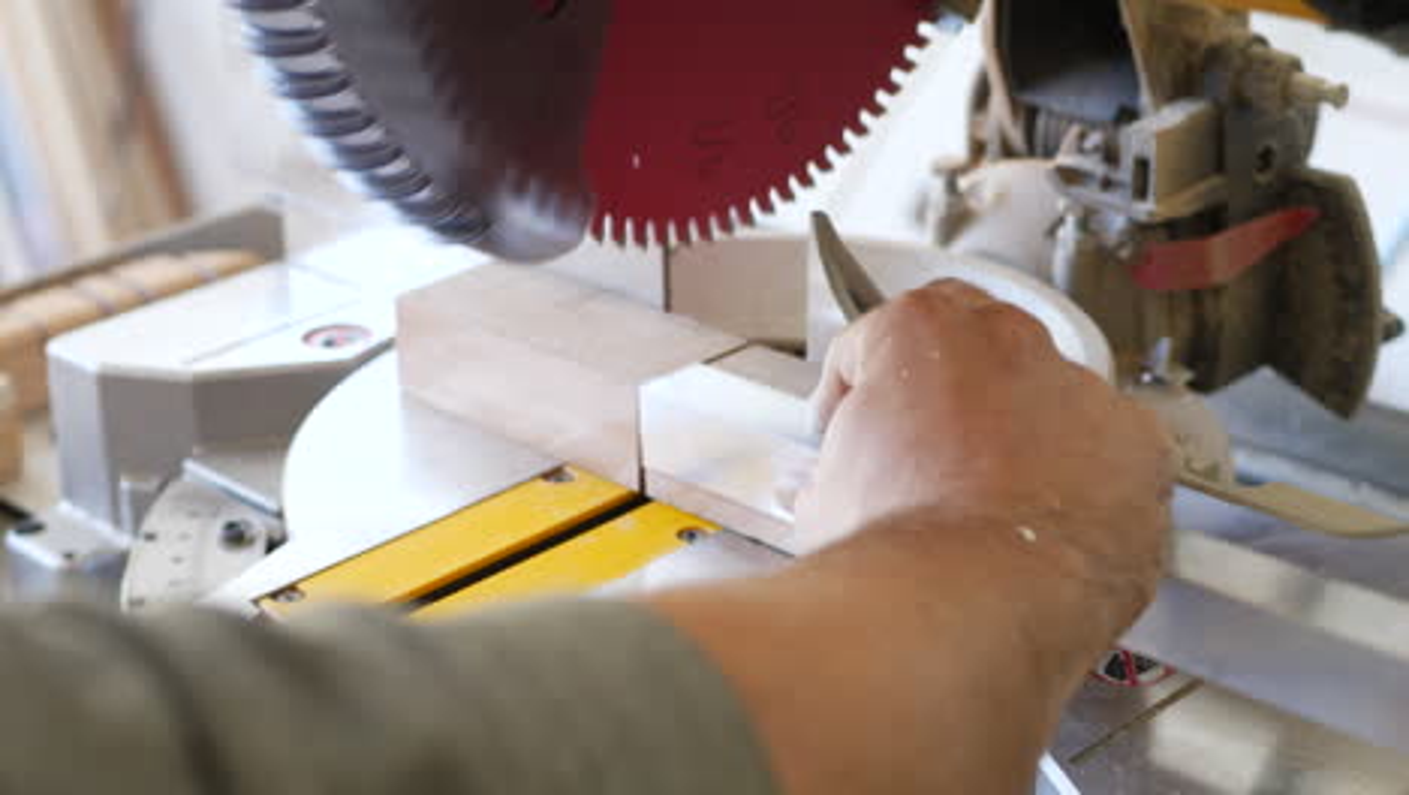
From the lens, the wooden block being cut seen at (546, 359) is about 32.4 in away.
